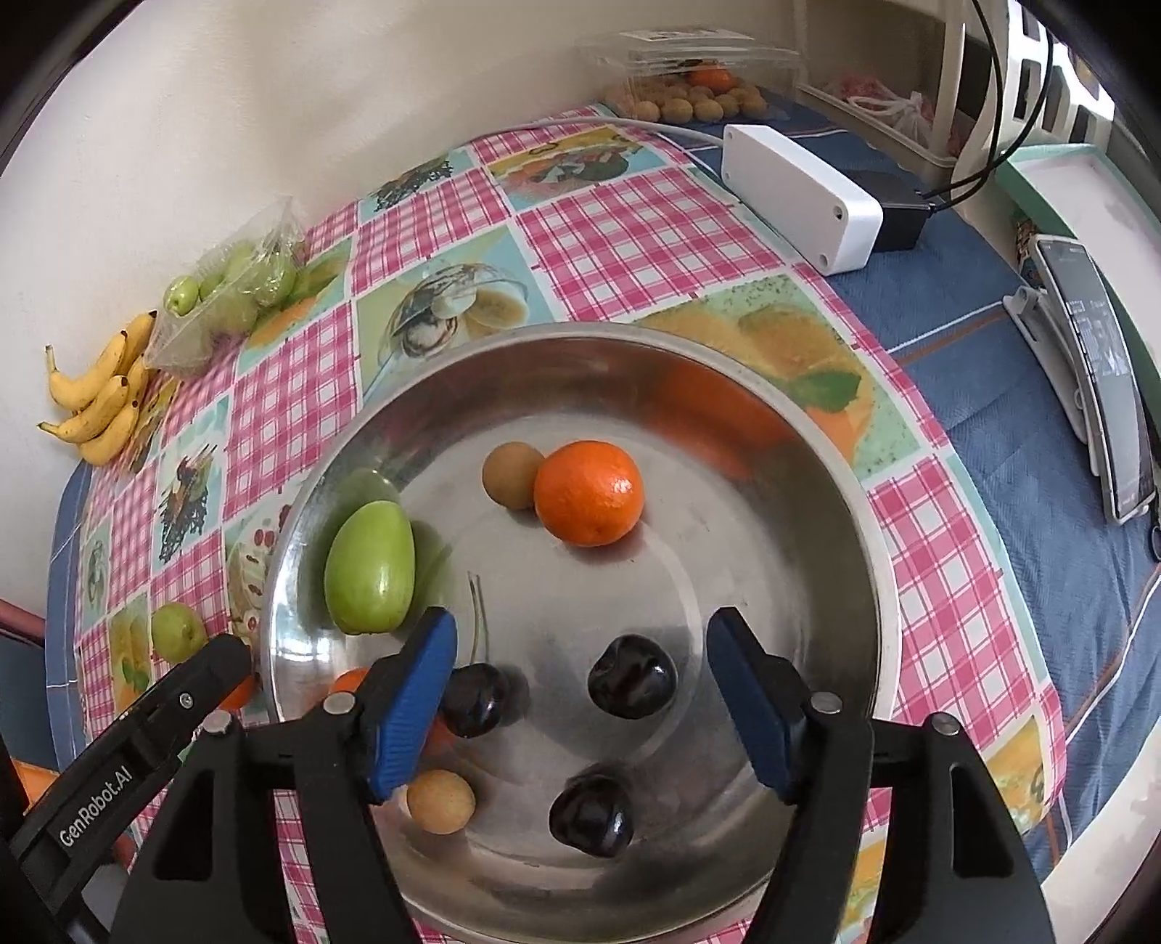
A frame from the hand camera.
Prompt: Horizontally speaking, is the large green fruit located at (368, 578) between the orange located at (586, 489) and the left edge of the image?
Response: yes

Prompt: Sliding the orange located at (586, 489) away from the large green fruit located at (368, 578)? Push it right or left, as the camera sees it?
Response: right

